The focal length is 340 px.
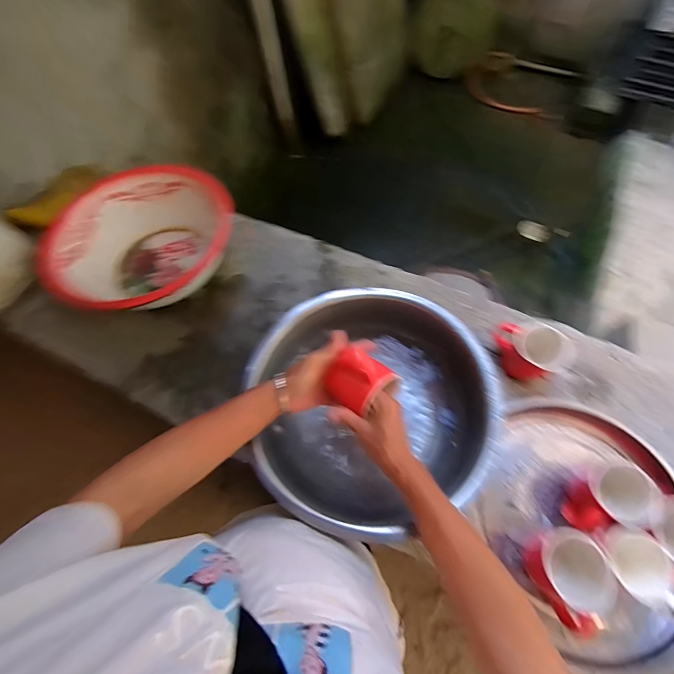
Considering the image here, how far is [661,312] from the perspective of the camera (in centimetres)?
132.4

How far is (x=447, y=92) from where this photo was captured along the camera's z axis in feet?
6.826

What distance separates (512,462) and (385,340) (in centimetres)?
28.0

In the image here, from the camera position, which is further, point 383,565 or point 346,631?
point 383,565

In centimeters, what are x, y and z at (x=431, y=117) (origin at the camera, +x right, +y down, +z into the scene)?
(56.8, -131.1, 201.7)

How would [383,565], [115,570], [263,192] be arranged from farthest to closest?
[263,192] → [383,565] → [115,570]

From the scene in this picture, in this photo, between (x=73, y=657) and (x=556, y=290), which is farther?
(x=556, y=290)

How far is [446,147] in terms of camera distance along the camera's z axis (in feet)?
6.605

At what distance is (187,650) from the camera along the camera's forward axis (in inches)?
7.56

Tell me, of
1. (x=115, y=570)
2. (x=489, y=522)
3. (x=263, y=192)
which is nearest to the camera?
(x=115, y=570)

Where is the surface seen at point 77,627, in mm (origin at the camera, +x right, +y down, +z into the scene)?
(-147, 165, 192)

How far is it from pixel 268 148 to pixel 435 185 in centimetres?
104.0

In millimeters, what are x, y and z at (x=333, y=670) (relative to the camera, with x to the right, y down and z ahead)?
(-2, 223, 226)

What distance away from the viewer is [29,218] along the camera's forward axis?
0.815m

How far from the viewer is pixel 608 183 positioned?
5.856ft

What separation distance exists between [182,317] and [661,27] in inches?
105.38

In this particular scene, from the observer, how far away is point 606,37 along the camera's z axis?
1803 mm

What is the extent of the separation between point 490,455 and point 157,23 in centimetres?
136.3

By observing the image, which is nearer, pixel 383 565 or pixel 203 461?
pixel 203 461

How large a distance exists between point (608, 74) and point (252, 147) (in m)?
2.019

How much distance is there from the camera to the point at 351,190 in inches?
77.76

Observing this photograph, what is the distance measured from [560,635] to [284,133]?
6.543 ft

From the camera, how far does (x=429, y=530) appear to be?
1.165 feet
